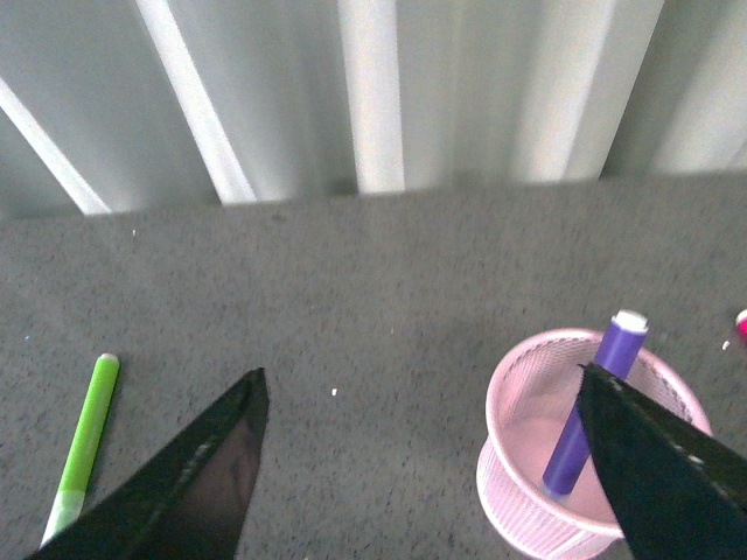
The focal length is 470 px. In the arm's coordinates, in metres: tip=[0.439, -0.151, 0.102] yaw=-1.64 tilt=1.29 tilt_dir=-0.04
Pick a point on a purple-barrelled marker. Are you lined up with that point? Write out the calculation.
Purple-barrelled marker: at (626, 333)
Going straight down, the gripper lands: below the picture
Gap right in the picture: about 0.089 m
Gap up in the picture: about 0.061 m
Picture right, in the arm's axes = (cos(yaw), sin(yaw)) = (cos(-1.64), sin(-1.64)) = (-0.069, -0.998)
Picture up, in the arm's axes = (-sin(yaw), cos(yaw)) = (0.998, -0.069)
Move = gap right * picture right + gap up * picture up = 0.089 * (-0.069, -0.998) + 0.061 * (0.998, -0.069) = (0.055, -0.093) m
Target = tip + move = (0.439, -0.151) + (0.055, -0.093) = (0.494, -0.244) m
Length of the move = sqrt(0.055^2 + (-0.093)^2) = 0.108 m
Lined up (within 0.02 m)? 0.108 >= 0.02, so no
